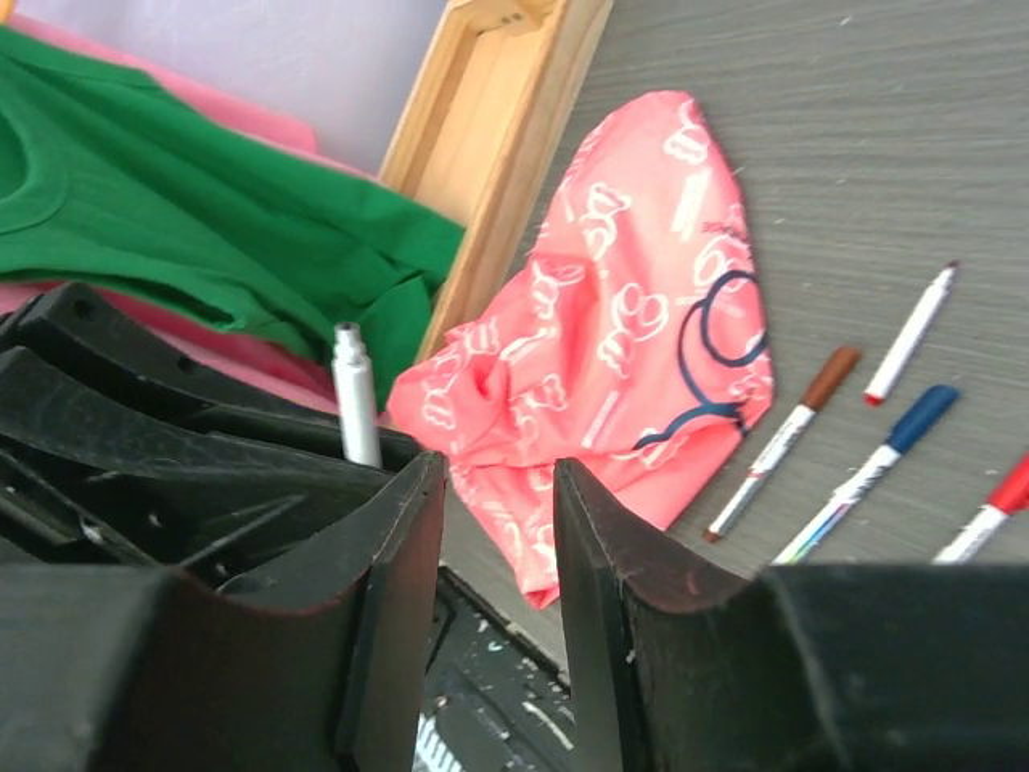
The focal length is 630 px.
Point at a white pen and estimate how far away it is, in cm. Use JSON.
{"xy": [930, 301], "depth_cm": 33.9}
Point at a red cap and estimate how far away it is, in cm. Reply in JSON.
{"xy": [1008, 497], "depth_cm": 29.0}
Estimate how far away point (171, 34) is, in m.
0.639
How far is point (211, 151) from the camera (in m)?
0.543
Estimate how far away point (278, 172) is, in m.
0.569
